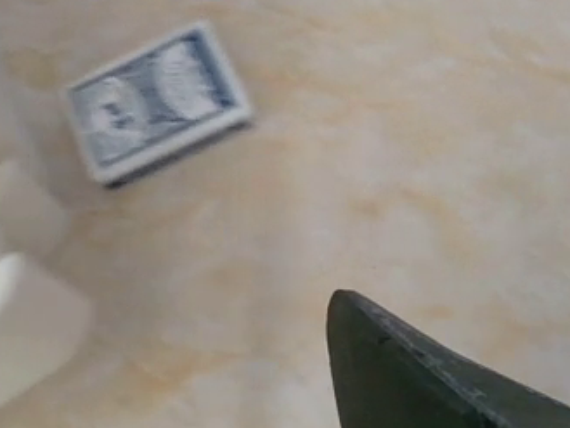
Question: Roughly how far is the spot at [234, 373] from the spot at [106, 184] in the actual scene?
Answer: 11.6 centimeters

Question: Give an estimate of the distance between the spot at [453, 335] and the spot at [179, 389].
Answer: 12.9 centimeters

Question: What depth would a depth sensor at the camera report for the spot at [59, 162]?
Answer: 40.7 centimeters

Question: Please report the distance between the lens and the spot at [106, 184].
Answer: 38.1 centimeters

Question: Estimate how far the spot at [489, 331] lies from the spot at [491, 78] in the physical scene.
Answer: 12.9 centimeters

